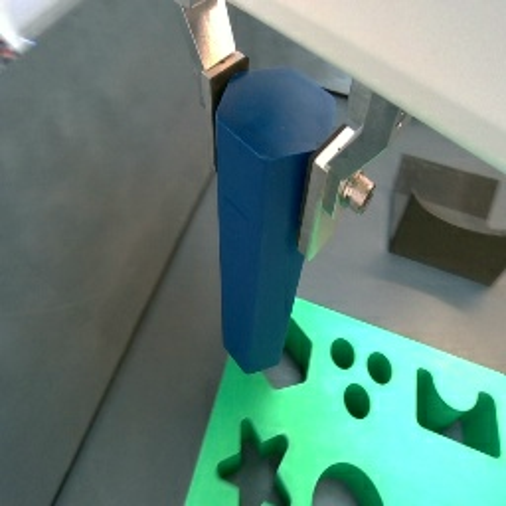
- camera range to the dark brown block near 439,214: 39.3 centimeters
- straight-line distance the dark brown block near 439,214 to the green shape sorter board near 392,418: 24.2 centimeters
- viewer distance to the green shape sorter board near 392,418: 24.2 centimeters
